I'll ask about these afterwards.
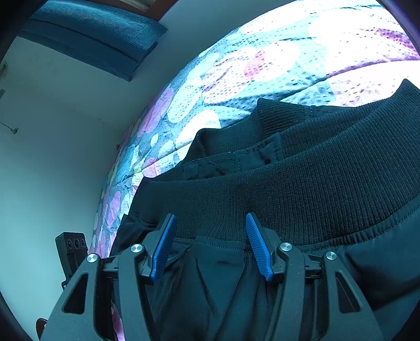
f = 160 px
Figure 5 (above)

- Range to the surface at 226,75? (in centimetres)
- 22.7 centimetres
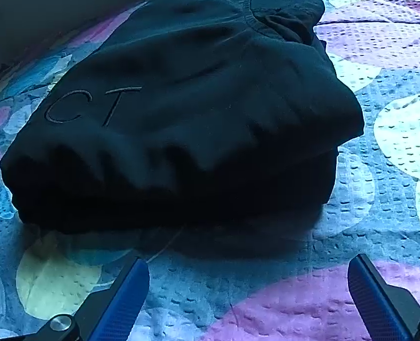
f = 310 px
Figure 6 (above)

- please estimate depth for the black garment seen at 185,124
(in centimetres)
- 17.1 centimetres
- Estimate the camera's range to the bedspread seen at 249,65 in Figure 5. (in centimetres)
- 19.1 centimetres
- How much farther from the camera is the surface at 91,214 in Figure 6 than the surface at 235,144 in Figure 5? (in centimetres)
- 3.0 centimetres
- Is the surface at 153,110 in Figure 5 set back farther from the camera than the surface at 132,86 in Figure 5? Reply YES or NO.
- NO
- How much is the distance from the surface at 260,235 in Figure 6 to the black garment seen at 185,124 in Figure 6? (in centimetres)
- 7.3 centimetres
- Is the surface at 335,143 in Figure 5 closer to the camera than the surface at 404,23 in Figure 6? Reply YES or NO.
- YES
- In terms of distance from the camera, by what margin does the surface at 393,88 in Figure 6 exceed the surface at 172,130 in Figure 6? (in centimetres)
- 3.8 centimetres
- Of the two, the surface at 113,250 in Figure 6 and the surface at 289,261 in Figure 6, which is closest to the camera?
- The surface at 289,261 in Figure 6
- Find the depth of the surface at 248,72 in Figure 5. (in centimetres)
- 18.9 centimetres
